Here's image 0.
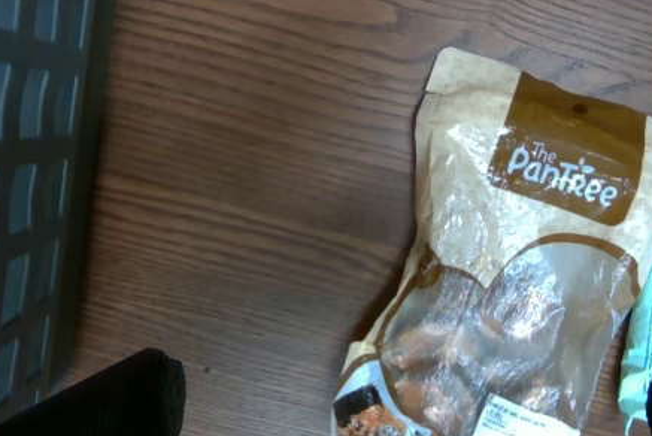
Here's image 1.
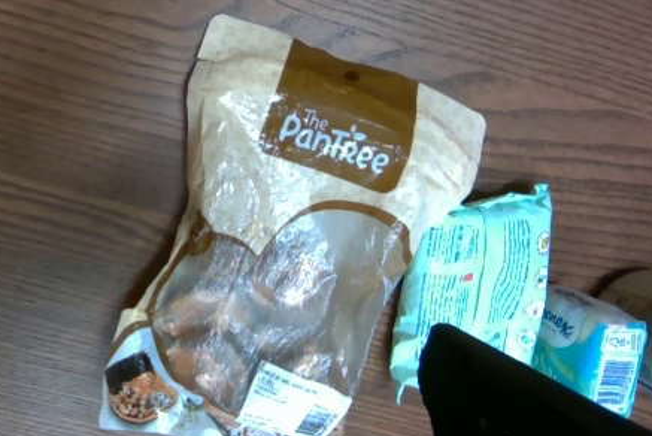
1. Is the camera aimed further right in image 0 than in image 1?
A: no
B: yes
A
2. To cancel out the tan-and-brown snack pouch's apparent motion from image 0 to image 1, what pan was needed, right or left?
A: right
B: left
B
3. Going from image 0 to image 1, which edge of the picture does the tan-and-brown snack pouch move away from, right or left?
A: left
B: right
B
